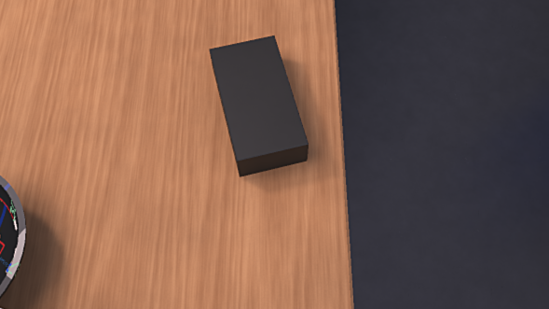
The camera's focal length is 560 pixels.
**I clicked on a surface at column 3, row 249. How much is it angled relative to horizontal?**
37 degrees

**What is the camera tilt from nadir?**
26 degrees

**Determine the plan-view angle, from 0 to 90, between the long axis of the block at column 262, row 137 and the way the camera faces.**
13 degrees

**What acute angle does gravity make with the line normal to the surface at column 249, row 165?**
90 degrees

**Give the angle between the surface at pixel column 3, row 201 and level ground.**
51 degrees

